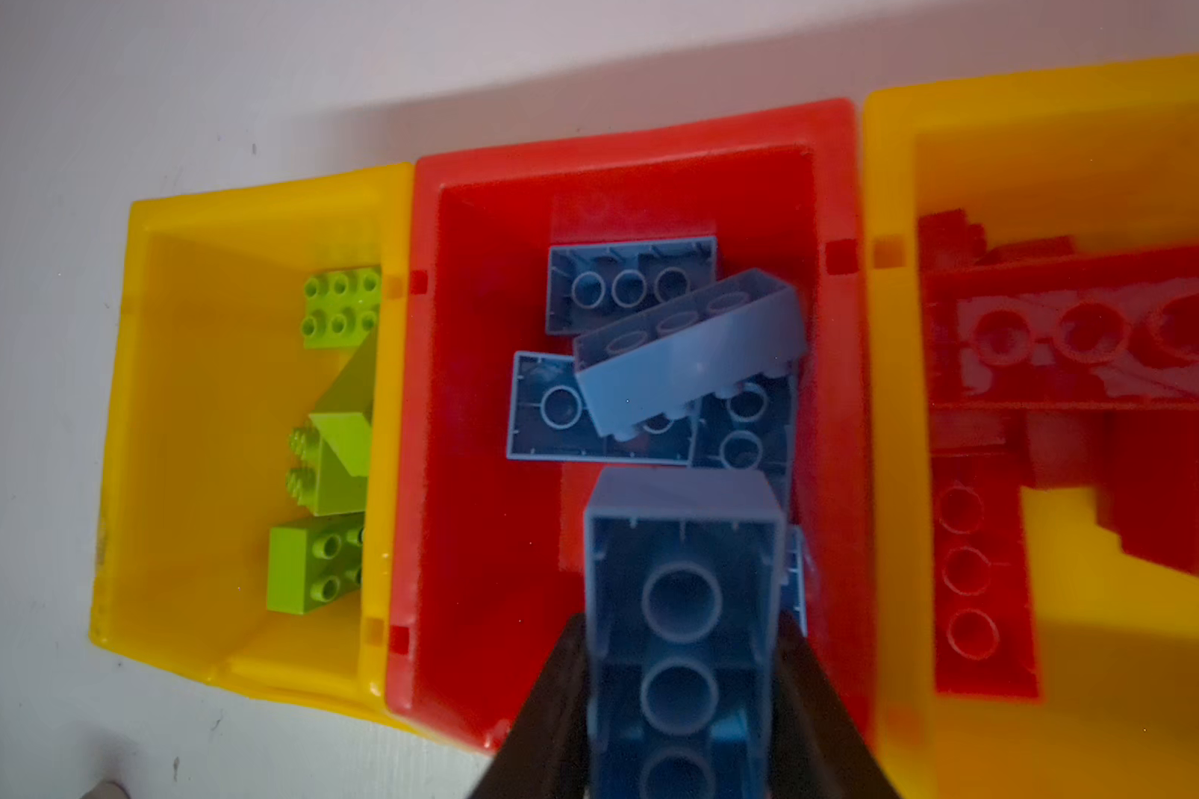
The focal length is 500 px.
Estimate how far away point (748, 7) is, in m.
0.205
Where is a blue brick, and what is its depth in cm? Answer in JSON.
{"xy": [675, 354], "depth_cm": 13.7}
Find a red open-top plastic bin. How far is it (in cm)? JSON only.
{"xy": [749, 180], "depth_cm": 13.2}
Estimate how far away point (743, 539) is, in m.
0.076
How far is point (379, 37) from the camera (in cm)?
25.7
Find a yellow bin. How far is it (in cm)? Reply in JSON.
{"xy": [222, 379], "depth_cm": 19.6}
